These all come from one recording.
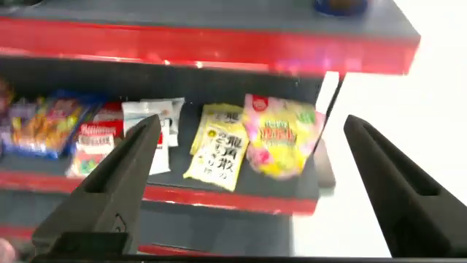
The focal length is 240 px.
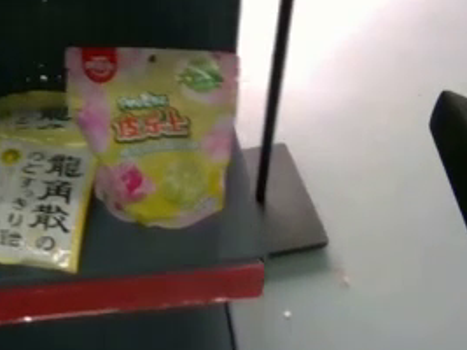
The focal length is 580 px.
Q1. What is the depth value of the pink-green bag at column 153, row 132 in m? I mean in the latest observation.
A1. 0.586 metres

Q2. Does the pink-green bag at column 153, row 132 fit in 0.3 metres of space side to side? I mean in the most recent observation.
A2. yes

